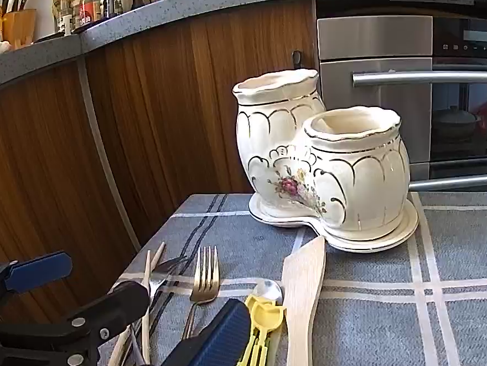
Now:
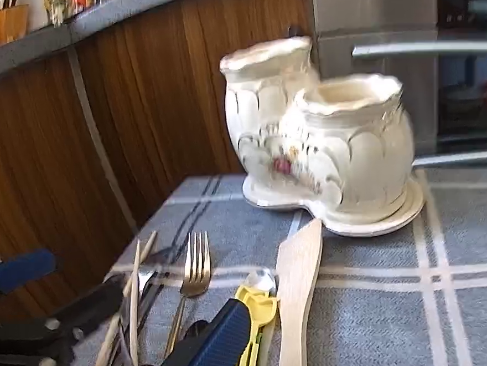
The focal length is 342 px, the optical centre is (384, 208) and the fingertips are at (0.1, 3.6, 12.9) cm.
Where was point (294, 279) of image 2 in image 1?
[300, 291]
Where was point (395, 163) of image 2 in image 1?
[394, 187]
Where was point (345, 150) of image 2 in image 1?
[349, 174]
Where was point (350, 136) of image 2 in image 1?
[353, 161]
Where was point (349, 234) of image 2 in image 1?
[350, 250]
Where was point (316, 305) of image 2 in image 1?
[319, 314]
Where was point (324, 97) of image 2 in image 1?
[330, 125]
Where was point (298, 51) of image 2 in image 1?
[307, 80]
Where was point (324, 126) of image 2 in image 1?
[330, 151]
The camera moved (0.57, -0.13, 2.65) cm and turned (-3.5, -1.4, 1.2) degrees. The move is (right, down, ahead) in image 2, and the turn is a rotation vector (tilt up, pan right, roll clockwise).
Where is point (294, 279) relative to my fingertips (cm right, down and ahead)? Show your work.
In image 1: (300, 291)
Lens distortion: small
With the camera's turn undone = (300, 291) rotated by (3.5, 1.4, -1.2) degrees = (311, 270)
Shift in x = 311 - 294 = 17 px
Pixels from centre = 311 - 384 = -73 px
Depth = (focal length * move right - pixels from centre * move ahead) / shift = (342 * 0.57 - (-73) * 2.65) / 17 = (194.94 - (-193.45)) / 17 = 388.39 / 17 = 22.8 cm
Right of the camera: about -6.2 cm
Down from the camera: about 4.9 cm
Offset = (right, down, depth) - fingertips = (-6.2, 4.9, 22.8) - (0.1, 3.6, 12.9) = (-6.3, 1.3, 9.9) cm
Between the fingers? no
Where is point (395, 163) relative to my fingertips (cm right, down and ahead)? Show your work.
In image 1: (394, 187)
Lens distortion: small
With the camera's turn undone = (394, 187) rotated by (3.5, 1.4, -1.2) degrees = (402, 166)
Shift in x = 402 - 395 = 7 px, too small to triangulate
Estimated depth: about 24.7 cm
Right of the camera = (x - centre x) * depth / focal length = (395 - 384) * 24.7 / 342 = 0.8 cm
Down from the camera = (y - centre y) * depth / focal length = (163 - 208) * 24.7 / 342 = -3.2 cm
Offset = (right, down, depth) - fingertips = (0.8, -3.2, 24.7) - (0.1, 3.6, 12.9) = (0.7, -6.8, 11.8) cm
Between the fingers? no
